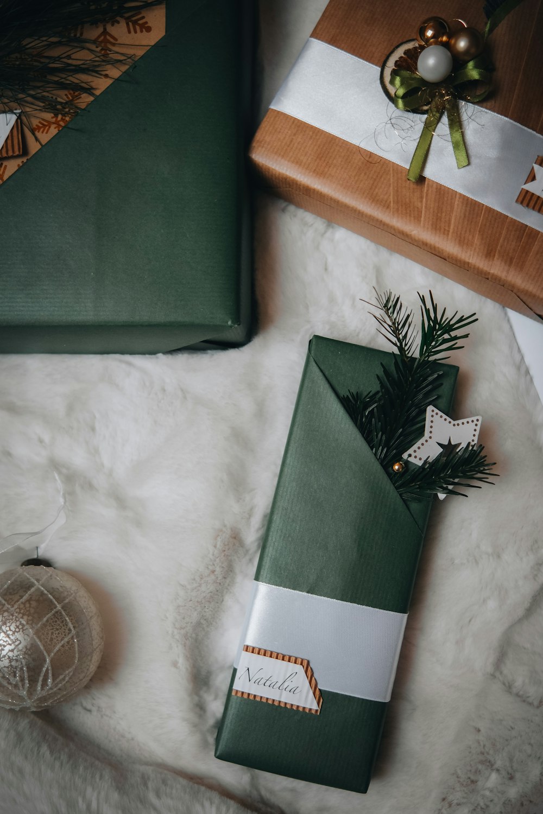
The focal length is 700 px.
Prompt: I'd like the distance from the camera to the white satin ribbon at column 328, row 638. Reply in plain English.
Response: 37.9 cm or so.

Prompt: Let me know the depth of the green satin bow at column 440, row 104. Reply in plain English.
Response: The camera is 37.2 cm from the green satin bow at column 440, row 104.

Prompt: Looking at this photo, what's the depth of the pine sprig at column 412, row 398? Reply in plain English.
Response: Approximately 38.2 cm.

